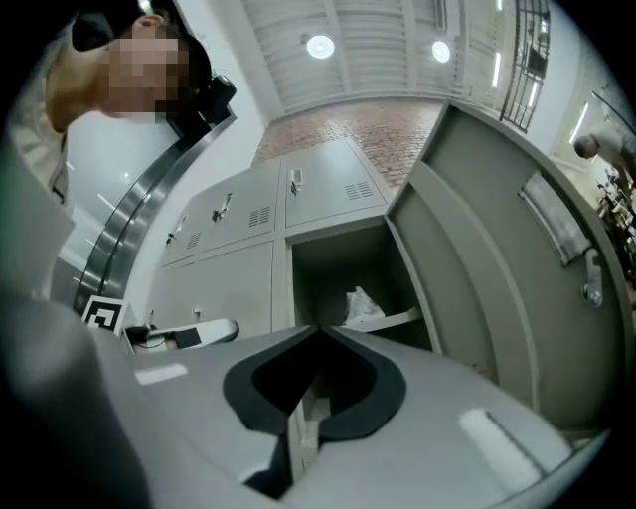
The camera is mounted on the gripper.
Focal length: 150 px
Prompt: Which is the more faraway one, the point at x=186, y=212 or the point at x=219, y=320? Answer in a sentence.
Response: Of the point at x=186, y=212 and the point at x=219, y=320, the camera is farther from the point at x=186, y=212.

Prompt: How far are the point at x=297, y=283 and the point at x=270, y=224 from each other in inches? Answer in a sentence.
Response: Between the point at x=297, y=283 and the point at x=270, y=224, the distance is 6.8 in.

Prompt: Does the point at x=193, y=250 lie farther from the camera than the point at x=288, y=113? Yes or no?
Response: No

